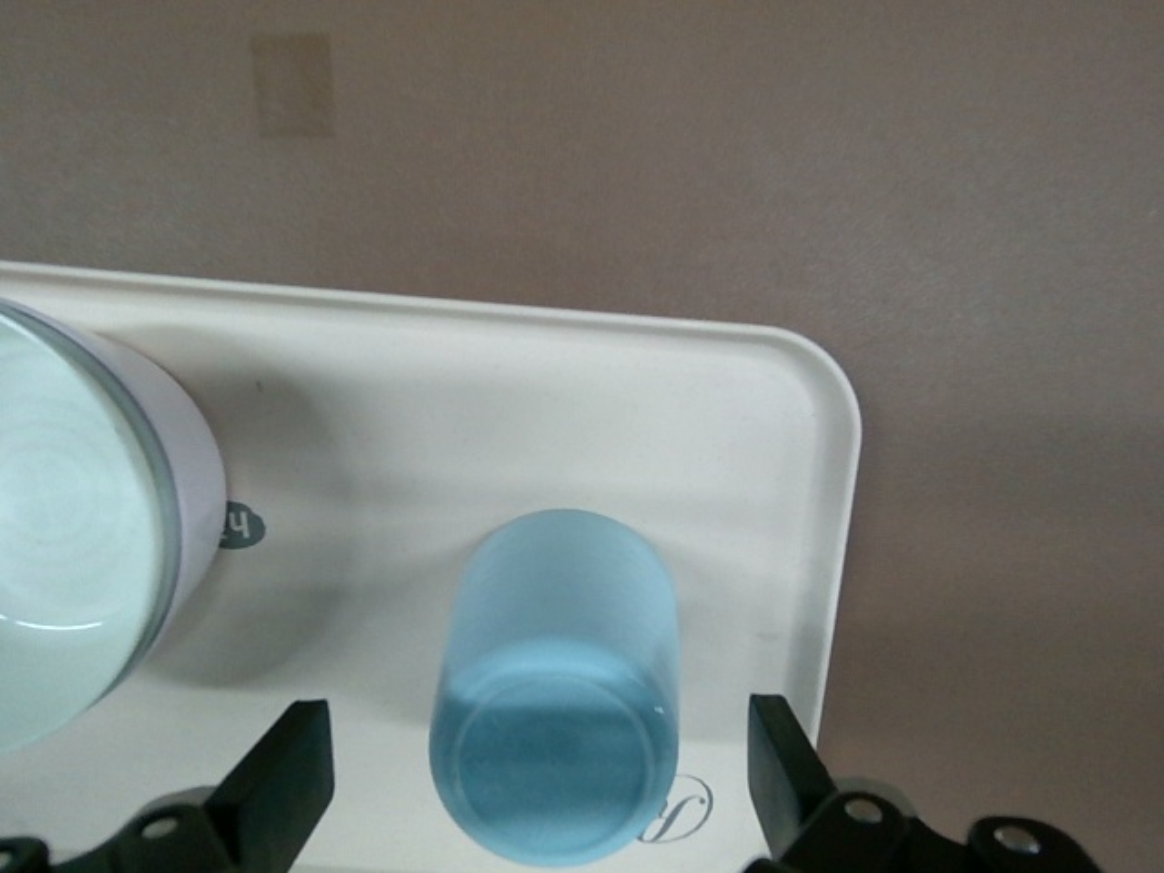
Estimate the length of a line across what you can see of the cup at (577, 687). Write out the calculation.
True span ≈ 5.1 cm
Opposite edges: (440, 685), (676, 689)
Span in pixels = √((676 - 440)² + (689 - 685)²) = 236 px
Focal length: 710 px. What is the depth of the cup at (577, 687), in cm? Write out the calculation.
Depth = focal length · true span / span in pixels = 710 · 5.1 / 236 = 15.3 cm
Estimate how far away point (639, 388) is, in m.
0.224
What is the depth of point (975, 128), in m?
0.215
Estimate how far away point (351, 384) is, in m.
0.222
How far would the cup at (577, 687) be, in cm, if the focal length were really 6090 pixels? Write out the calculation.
Depth = focal length · true span / span in pixels = 6090 · 5.1 / 236 = 131.6 cm
